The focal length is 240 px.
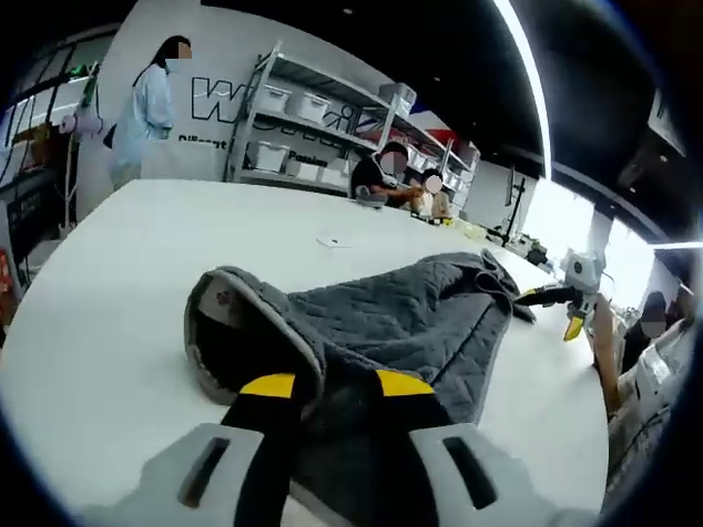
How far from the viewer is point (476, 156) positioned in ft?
14.158

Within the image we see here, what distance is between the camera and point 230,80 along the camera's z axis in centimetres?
155.6

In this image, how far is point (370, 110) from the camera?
261.6 cm

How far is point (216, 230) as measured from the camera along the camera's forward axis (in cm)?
33.6

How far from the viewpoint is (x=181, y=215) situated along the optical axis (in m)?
0.350

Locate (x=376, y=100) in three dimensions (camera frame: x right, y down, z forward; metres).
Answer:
(0.294, -1.831, 2.148)

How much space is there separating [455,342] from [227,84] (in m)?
2.667

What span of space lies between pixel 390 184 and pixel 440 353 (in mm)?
1711

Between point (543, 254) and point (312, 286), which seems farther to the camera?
point (543, 254)

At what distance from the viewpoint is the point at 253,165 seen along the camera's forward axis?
195.5cm

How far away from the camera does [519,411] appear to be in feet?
0.487

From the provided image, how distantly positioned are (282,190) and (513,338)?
86.6cm

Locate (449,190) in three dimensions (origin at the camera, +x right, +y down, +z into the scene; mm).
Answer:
(2054, -1514, 4421)

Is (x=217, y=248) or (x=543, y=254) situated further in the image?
(x=543, y=254)

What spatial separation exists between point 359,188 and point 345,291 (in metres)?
0.961

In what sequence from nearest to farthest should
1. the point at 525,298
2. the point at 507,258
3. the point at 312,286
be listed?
the point at 312,286, the point at 525,298, the point at 507,258

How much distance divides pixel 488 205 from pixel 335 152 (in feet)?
14.739

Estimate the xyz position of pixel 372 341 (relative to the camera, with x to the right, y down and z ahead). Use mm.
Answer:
(16, 61, 177)

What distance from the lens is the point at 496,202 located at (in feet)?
16.657

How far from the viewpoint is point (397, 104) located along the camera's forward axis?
2317 mm

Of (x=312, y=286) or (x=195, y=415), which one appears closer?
(x=195, y=415)

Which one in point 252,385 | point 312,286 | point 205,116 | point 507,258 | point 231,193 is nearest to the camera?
point 252,385

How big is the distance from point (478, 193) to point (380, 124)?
12.825ft
